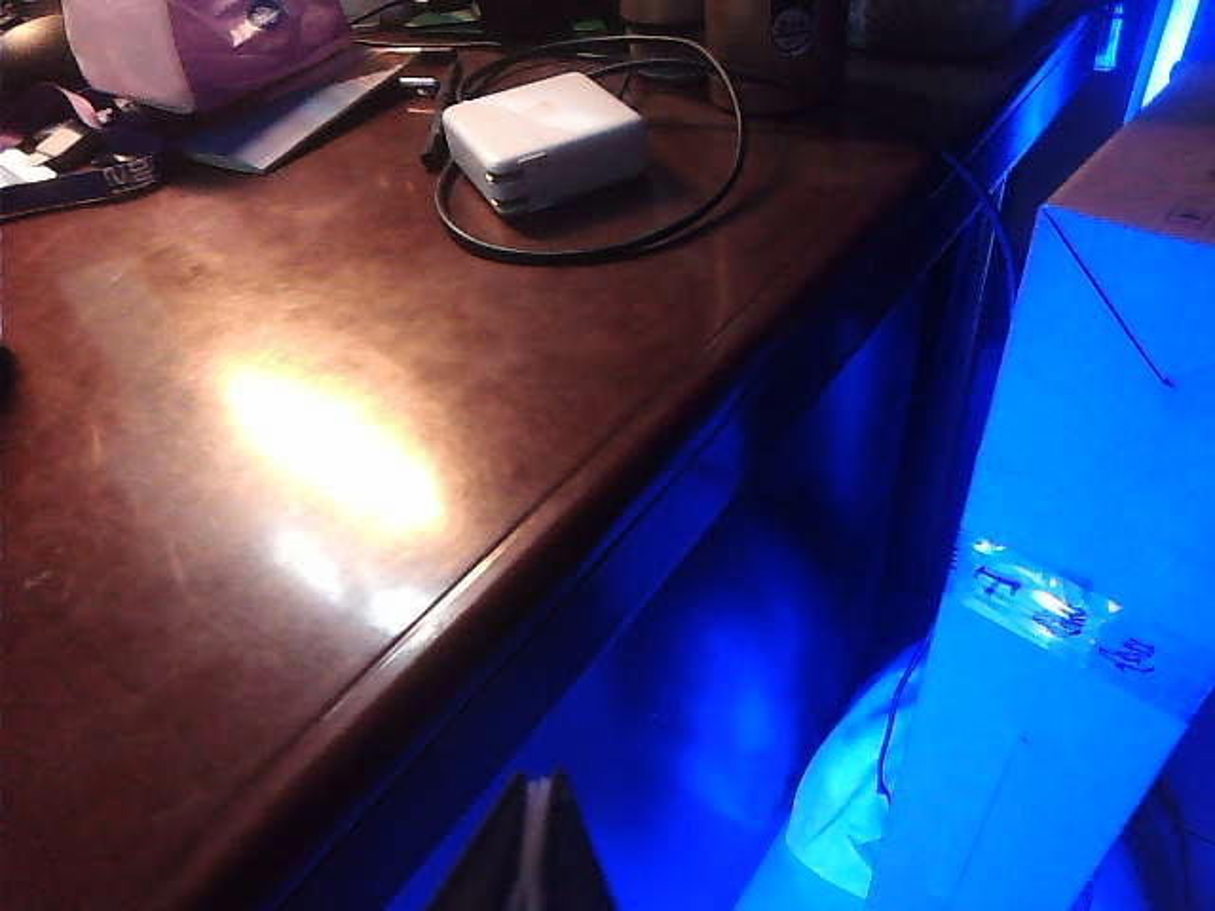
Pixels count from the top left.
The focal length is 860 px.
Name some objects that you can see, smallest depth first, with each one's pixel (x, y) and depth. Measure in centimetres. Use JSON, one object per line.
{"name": "white power adapter", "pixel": [540, 145], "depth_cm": 38.9}
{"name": "cardboard box", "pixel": [1073, 646], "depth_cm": 39.1}
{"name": "brown container", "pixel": [785, 54], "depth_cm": 43.7}
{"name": "black cable", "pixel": [435, 152], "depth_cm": 45.7}
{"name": "black lanyard", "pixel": [124, 160], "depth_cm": 50.3}
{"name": "black cable", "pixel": [426, 46], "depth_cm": 60.6}
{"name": "white bag", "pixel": [836, 828], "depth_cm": 86.7}

